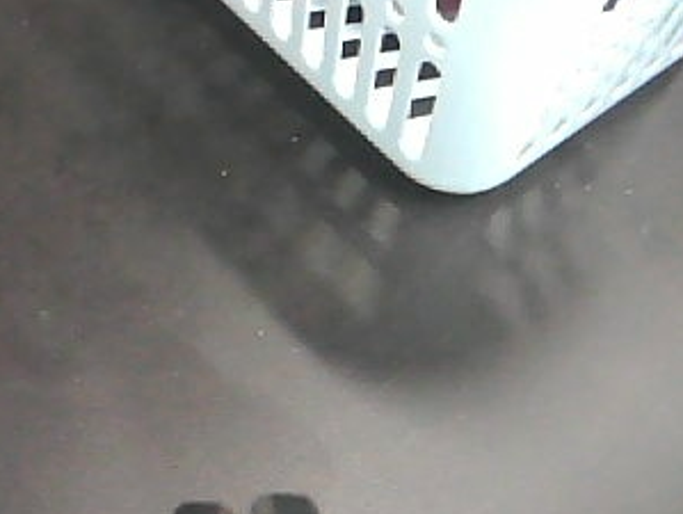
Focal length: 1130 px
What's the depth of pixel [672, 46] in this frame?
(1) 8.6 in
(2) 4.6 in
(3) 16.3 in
(3) 16.3 in
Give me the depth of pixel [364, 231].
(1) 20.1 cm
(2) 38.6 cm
(2) 38.6 cm
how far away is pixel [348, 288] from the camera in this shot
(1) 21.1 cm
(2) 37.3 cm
(2) 37.3 cm
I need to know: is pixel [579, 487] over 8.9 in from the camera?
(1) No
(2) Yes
(2) Yes
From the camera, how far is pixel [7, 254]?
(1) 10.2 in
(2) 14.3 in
(2) 14.3 in
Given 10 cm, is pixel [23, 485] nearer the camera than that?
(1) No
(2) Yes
(1) No
